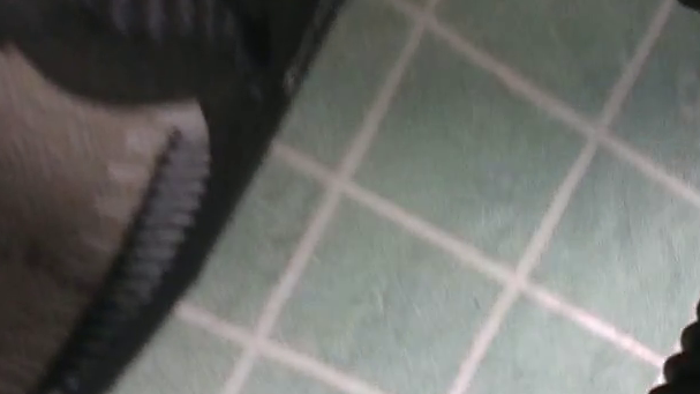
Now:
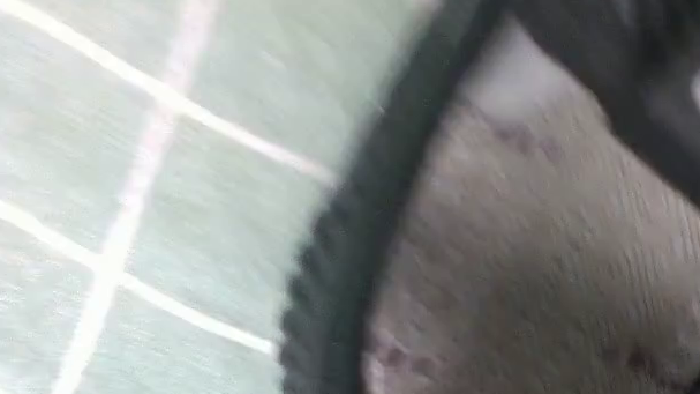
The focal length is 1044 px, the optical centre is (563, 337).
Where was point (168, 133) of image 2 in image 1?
out of view
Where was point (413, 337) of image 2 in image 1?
out of view
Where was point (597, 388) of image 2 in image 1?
out of view
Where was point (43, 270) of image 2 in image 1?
out of view
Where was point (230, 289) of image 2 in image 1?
out of view
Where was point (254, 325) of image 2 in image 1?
out of view
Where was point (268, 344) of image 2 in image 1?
out of view
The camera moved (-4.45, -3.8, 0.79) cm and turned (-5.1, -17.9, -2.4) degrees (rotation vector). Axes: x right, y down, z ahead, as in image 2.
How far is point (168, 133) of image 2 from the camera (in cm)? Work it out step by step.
Match in image 1: out of view, so can't triangulate
Estimated depth ≈ 20.9 cm
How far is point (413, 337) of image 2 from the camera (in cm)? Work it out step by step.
Match in image 1: out of view, so can't triangulate
Estimated depth ≈ 19.0 cm
